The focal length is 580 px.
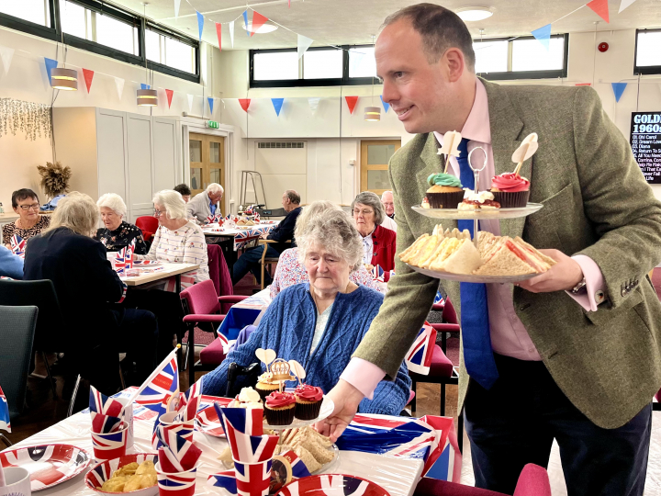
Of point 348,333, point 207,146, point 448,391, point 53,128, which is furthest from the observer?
point 207,146

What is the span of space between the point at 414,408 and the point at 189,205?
21.1 feet

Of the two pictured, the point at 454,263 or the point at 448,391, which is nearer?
the point at 454,263

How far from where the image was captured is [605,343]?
3.72ft

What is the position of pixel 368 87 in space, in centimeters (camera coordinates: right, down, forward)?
(76, -318, 1149)

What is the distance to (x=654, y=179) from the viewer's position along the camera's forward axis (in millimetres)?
9887

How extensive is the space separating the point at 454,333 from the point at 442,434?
1.79m

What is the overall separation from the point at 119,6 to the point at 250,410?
9822 millimetres

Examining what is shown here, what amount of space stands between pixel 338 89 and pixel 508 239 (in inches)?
442

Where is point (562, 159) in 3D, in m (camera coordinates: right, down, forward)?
(0.44, -0.17, 1.09)

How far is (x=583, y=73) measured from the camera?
33.5 feet

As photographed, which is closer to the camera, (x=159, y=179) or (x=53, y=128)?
(x=53, y=128)

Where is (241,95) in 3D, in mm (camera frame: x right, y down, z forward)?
(-1853, -3204, 12213)

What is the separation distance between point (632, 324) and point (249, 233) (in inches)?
285

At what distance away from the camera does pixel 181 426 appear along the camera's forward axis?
97cm

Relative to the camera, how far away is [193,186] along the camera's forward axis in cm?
1105

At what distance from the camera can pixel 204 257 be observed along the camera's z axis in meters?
5.16

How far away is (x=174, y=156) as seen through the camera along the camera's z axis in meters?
10.1

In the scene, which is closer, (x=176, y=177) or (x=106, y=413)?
(x=106, y=413)

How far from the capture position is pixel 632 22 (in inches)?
373

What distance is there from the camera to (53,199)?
7.45m

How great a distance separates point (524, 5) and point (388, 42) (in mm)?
8502

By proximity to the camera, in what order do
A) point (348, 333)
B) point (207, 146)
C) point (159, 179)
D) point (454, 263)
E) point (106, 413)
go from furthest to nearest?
point (207, 146)
point (159, 179)
point (348, 333)
point (106, 413)
point (454, 263)
